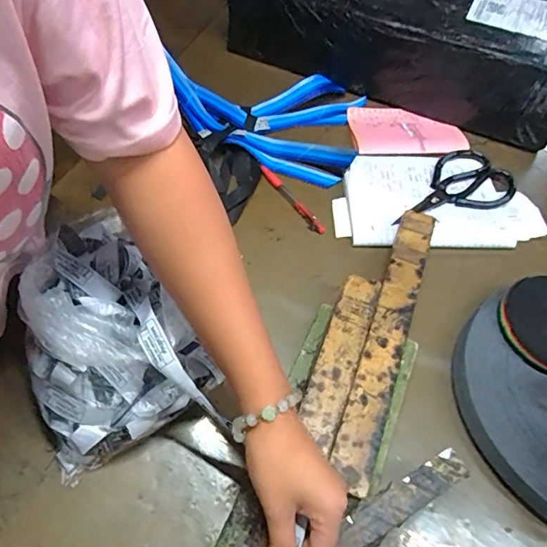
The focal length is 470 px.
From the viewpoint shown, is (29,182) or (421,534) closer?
(29,182)

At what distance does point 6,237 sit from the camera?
0.291 meters

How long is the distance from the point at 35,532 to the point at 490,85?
29.11 inches

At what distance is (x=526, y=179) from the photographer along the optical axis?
2.194 ft

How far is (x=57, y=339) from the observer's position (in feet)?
1.192

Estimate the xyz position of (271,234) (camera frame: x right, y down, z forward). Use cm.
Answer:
(-0.4, -4.9, 58.7)

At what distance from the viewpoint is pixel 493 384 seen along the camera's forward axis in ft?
1.524

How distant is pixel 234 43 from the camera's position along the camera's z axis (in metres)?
0.785

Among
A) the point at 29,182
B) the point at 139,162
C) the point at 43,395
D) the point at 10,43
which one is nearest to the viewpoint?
the point at 10,43

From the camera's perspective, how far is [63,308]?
0.357 m

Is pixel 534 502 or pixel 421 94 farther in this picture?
pixel 421 94

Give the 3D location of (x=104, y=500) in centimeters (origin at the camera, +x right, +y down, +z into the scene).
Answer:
(-15.2, 20.4, 41.3)

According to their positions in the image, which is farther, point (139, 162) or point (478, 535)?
point (478, 535)

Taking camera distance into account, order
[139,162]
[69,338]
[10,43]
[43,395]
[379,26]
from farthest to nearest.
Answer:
[379,26], [43,395], [69,338], [139,162], [10,43]

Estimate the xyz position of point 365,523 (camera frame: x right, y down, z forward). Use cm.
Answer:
(7.2, 19.8, 37.4)

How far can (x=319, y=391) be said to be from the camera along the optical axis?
17.14 inches

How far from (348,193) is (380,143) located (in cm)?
11.6

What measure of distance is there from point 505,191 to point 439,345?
0.259 metres

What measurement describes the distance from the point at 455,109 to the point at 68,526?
69.9 cm

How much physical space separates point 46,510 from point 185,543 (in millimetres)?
127

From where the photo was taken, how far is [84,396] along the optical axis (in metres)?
0.389

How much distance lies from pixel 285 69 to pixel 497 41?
30.5 centimetres

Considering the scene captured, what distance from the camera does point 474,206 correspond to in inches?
24.21
